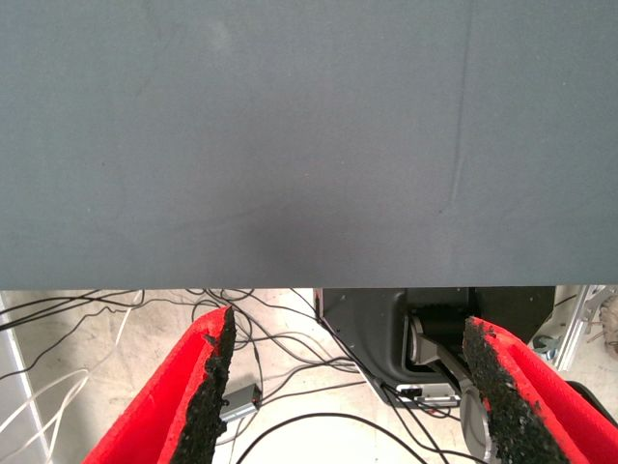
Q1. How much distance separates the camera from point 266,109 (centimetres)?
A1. 26 centimetres from the camera.

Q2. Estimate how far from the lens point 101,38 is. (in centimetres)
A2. 25 centimetres or so.

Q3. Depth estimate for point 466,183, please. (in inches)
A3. Roughly 11 inches.

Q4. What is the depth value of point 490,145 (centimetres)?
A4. Around 28 centimetres.

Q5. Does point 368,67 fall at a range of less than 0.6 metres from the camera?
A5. yes

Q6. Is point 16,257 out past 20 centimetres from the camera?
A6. yes

